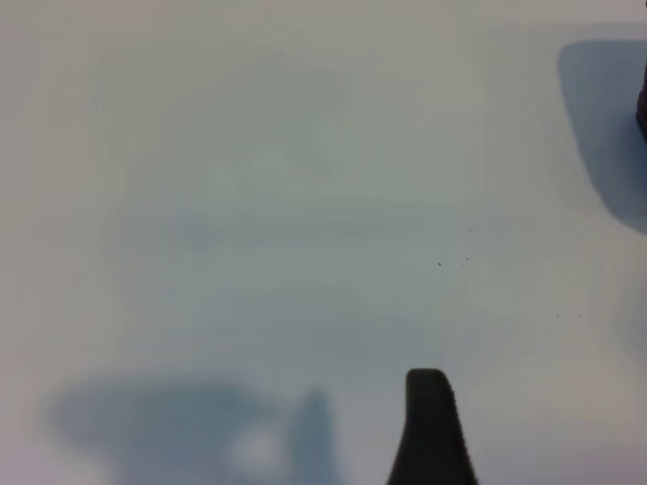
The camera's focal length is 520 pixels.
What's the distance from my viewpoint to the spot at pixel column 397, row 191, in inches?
14.4 in.
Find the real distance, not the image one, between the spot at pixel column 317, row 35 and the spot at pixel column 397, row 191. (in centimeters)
15.3 cm.
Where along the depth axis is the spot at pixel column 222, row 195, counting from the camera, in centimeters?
36.0 cm.
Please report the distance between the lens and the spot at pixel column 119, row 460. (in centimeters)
29.0 cm.
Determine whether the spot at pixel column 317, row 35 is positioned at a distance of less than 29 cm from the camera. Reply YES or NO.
NO.
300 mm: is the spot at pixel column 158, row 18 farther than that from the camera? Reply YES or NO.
YES.
